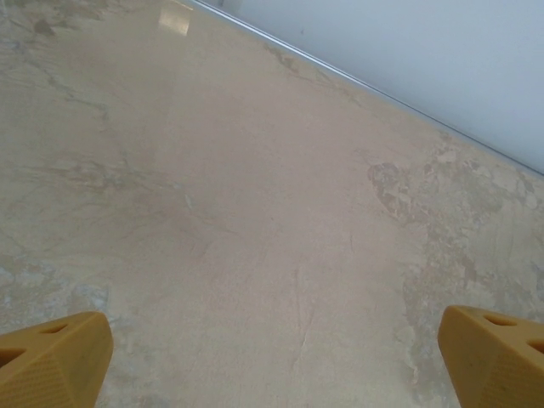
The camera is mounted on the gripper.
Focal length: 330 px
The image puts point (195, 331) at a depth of 24 centimetres.
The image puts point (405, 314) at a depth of 32 centimetres.
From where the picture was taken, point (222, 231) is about 28 centimetres away.
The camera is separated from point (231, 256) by 27 centimetres.
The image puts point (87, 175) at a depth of 26 centimetres.
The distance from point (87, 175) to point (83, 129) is 4 centimetres.
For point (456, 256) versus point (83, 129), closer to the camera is point (83, 129).
